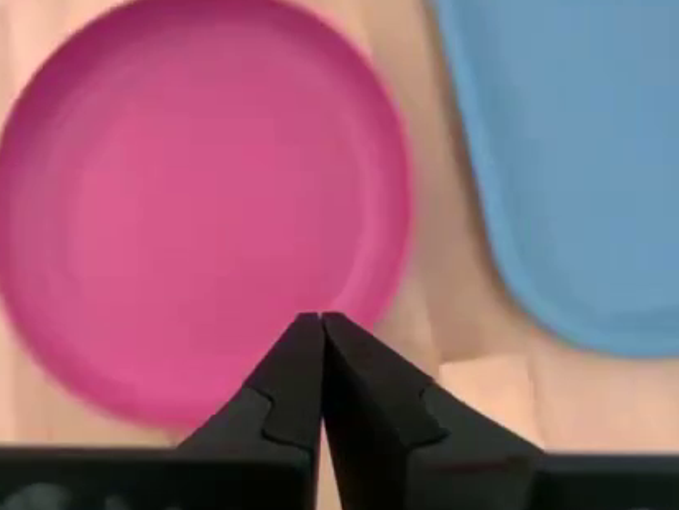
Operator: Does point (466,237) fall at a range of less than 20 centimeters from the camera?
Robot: no
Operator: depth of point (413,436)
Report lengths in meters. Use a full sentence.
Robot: The z-distance from the camera to point (413,436) is 0.062 meters.
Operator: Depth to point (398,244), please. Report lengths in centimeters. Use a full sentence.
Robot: Seen from the camera, point (398,244) lies at a depth of 28.9 centimeters.
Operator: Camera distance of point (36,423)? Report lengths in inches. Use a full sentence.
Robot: Seen from the camera, point (36,423) lies at a depth of 12.1 inches.
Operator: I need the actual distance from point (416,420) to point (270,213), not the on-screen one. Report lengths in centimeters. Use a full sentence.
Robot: Taking depth into account, point (416,420) and point (270,213) are 25.3 centimeters apart.
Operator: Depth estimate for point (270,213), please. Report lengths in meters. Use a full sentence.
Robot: From the lens, point (270,213) is about 0.310 meters away.
